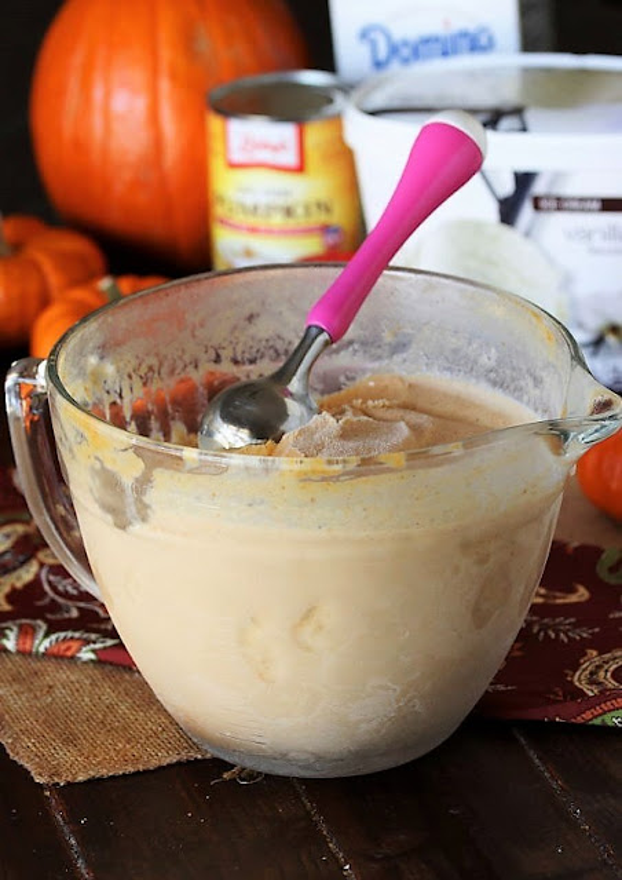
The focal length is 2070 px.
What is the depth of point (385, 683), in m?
0.73
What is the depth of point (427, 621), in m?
0.72
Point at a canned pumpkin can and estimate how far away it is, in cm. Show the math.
Position in the image: (280, 171)
Opposite edges: (278, 73), (281, 262)
Size in the image = √((281 − 278)² + (262 − 73)²) = 189 px
Real size ≈ 10.2 cm
Distance from the camera = focal length × real size / size in the image = 2070 × 10.2 / 189 = 111.7 cm
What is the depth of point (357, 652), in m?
0.72
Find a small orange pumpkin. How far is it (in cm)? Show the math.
Position in the image: (81, 307)
Opposite edges: (30, 336), (161, 276)
Size in the image = √((161 − 30)² + (336 − 276)²) = 144 px
Real size ≈ 7.7 cm
Distance from the camera = focal length × real size / size in the image = 2070 × 7.7 / 144 = 110.7 cm
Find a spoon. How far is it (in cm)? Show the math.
Position in the image: (350, 289)
Opposite edges: (223, 449), (474, 119)
Size in the image = √((474 − 223)² + (449 − 119)²) = 415 px
Real size ≈ 15.8 cm
Distance from the camera = focal length × real size / size in the image = 2070 × 15.8 / 415 = 78.8 cm
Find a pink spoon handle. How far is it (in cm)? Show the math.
Position in the image: (403, 212)
Opposite edges: (324, 328), (472, 119)
Size in the image = √((472 − 324)² + (328 − 119)²) = 256 px
Real size ≈ 9.8 cm
Distance from the camera = focal length × real size / size in the image = 2070 × 9.8 / 256 = 79.2 cm
